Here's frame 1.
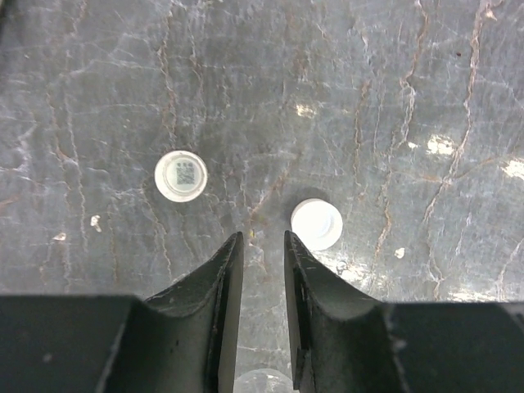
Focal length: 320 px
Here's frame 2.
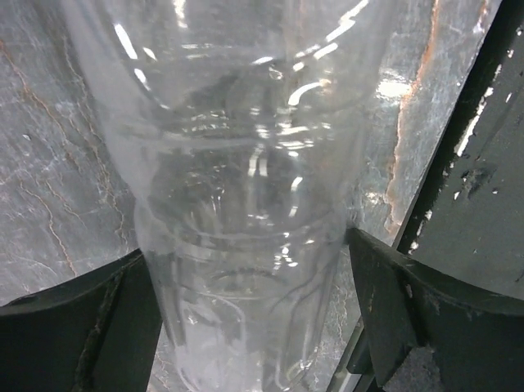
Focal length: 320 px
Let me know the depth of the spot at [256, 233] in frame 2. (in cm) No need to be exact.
14 centimeters.
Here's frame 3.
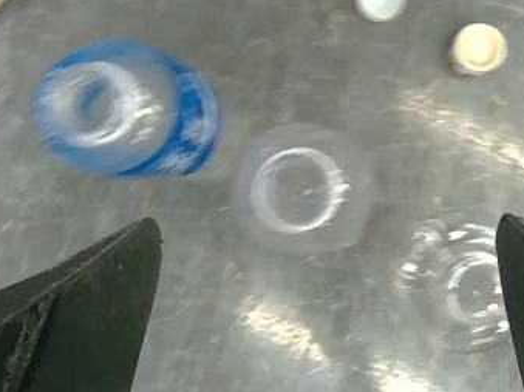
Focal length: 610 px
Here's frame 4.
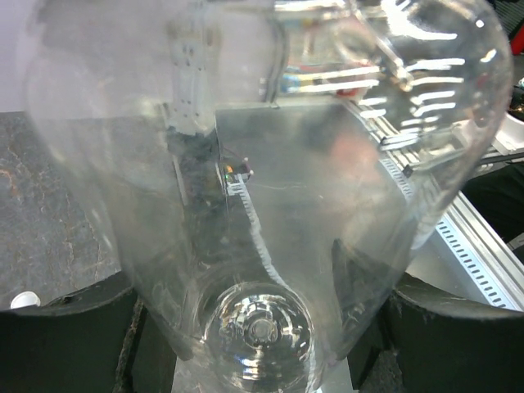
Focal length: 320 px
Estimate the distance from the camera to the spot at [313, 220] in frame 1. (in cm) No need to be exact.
21 centimeters.
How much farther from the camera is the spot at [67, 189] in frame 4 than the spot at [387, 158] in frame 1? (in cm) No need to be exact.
37 centimeters.
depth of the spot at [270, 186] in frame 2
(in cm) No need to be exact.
12 centimeters.
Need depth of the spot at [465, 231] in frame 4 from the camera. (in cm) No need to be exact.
64 centimeters.
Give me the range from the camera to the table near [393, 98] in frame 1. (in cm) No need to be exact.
20 centimeters.
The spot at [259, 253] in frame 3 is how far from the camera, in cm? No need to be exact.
43 centimeters.
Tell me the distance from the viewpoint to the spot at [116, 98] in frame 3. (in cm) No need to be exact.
24 centimeters.
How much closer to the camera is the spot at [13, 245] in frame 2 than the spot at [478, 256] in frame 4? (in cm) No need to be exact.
45 centimeters.
